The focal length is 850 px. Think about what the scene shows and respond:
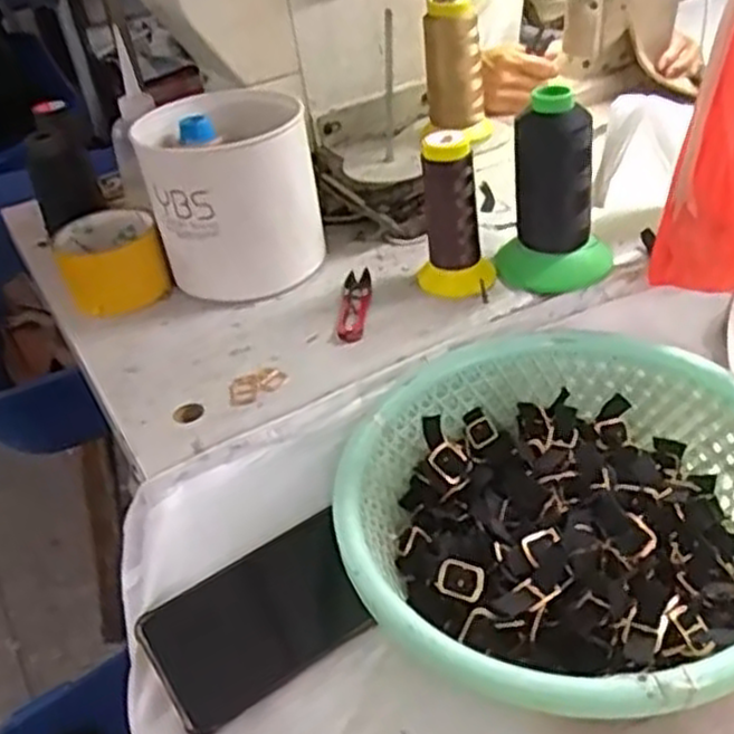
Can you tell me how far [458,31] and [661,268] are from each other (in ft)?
0.81

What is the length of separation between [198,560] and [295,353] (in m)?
0.15

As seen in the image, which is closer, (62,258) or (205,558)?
(205,558)

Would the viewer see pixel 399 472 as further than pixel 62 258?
No

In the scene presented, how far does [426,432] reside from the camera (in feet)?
1.83

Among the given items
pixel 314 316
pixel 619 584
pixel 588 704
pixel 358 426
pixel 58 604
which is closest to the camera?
pixel 588 704

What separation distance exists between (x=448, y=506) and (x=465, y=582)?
0.07 metres

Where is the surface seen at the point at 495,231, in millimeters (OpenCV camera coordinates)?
(108, -113, 701)

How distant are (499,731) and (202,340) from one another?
339 mm

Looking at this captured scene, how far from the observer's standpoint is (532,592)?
17.21 inches

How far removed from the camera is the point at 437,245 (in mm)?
619

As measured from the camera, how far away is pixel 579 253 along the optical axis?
2.029 ft

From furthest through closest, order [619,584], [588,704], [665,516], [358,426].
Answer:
[358,426] → [665,516] → [619,584] → [588,704]

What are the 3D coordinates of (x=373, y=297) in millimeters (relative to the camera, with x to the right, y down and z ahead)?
(6, -53, 652)

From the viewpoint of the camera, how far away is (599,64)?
0.93 meters

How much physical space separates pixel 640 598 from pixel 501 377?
201mm

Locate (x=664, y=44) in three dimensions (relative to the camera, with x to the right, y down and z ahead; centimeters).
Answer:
(32.2, -35.0, 89.0)

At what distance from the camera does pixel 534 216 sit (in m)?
0.61

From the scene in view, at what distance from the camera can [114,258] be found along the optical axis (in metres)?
0.70

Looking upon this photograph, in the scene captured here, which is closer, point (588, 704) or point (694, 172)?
point (588, 704)

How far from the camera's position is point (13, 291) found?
56.43 inches

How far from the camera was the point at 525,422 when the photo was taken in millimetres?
574

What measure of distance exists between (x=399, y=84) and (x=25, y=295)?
0.89 m
